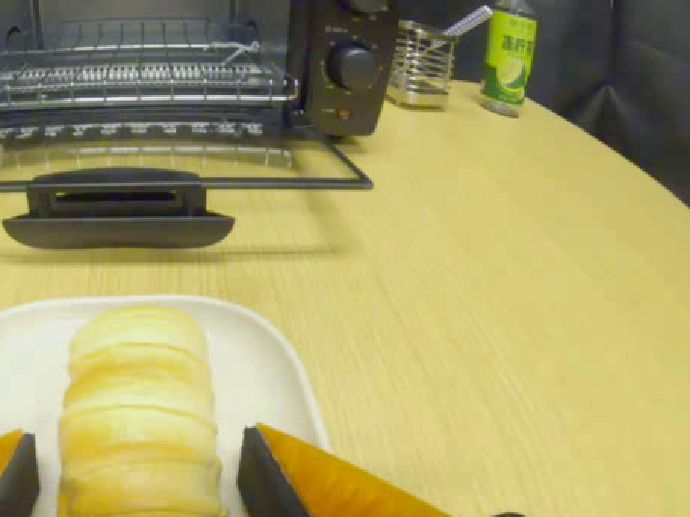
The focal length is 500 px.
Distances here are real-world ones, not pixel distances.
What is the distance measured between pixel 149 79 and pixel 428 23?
57.4cm

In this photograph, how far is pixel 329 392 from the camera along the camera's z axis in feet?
0.62

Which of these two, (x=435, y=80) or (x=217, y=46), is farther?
(x=435, y=80)

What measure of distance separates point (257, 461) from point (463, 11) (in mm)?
876

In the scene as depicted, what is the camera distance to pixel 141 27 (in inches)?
17.40

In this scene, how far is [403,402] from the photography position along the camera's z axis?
0.635 feet

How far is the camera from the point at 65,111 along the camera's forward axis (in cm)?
29.5

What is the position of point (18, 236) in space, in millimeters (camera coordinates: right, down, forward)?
(-153, -13, 198)

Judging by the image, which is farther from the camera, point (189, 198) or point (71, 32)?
point (71, 32)

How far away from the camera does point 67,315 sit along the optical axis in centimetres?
17.7

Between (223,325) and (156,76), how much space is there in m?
0.29

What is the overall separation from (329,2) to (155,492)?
32.5cm

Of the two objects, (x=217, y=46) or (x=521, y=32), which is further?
(x=521, y=32)

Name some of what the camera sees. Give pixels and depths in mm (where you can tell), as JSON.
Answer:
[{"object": "round wooden table", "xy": [525, 301], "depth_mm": 272}, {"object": "wire cup", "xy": [422, 64]}, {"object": "wire rack", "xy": [132, 77]}, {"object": "green-labelled bottle", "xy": [507, 46], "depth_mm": 529}, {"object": "black toaster oven", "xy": [162, 23], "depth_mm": 448}]

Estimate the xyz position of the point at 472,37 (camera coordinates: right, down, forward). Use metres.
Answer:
(0.269, -0.432, 0.792)

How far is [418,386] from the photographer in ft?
0.67

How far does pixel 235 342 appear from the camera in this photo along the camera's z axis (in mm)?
193

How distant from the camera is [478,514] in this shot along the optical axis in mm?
156
